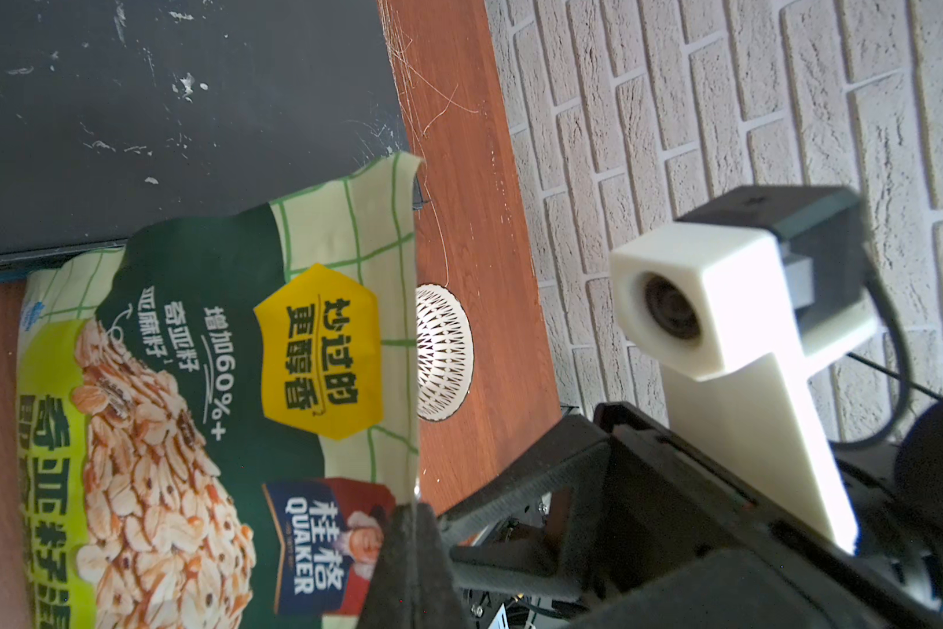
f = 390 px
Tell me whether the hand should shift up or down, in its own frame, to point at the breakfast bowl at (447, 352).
For pointing at the breakfast bowl at (447, 352), the required vertical shift in the gripper's frame is down.
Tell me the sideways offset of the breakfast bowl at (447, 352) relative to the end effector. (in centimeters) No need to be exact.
3 cm right to line up with the breakfast bowl at (447, 352).
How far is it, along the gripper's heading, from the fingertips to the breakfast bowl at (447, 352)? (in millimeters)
Roughly 261 mm.
